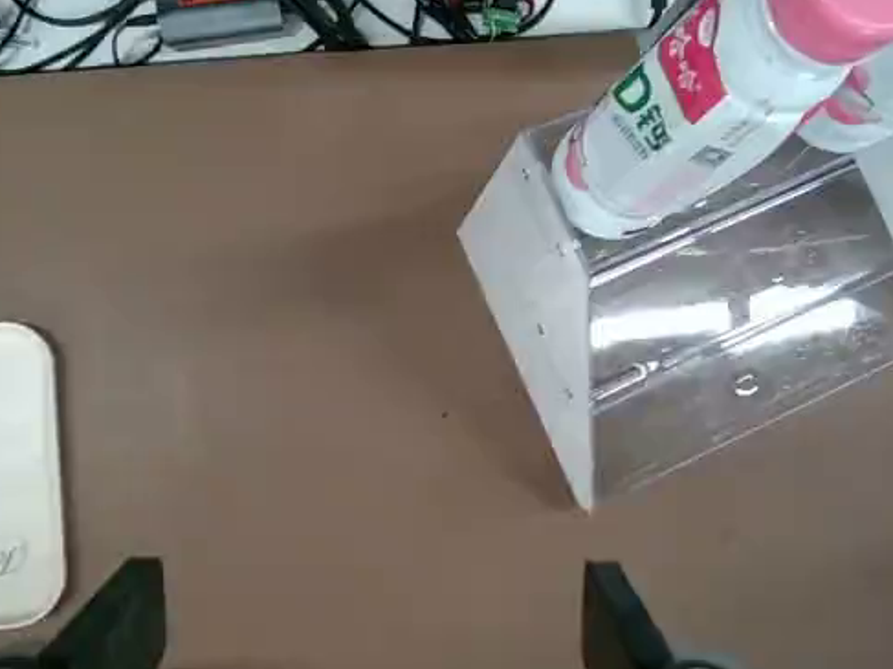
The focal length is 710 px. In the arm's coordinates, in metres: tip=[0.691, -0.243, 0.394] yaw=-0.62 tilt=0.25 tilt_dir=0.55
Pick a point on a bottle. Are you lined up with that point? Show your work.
Bottle: at (769, 44)
Spot straight below the gripper: (361, 458)
Gap right in the image ≈ 0.114 m
Gap up in the image ≈ 0.143 m
Image right, in the arm's axes = (cos(yaw), sin(yaw)) = (cos(-0.62), sin(-0.62)) = (0.814, -0.581)
Image up, in the arm's axes = (-sin(yaw), cos(yaw)) = (0.581, 0.814)
Move = gap right * image right + gap up * image up = 0.114 * (0.814, -0.581) + 0.143 * (0.581, 0.814) = (0.176, 0.050) m
New position = tip + move = (0.691, -0.243) + (0.176, 0.050) = (0.867, -0.193) m
Length of the move = sqrt(0.176^2 + 0.050^2) = 0.183 m
Lined up (within 0.02 m)? 0.183 >= 0.02, so no
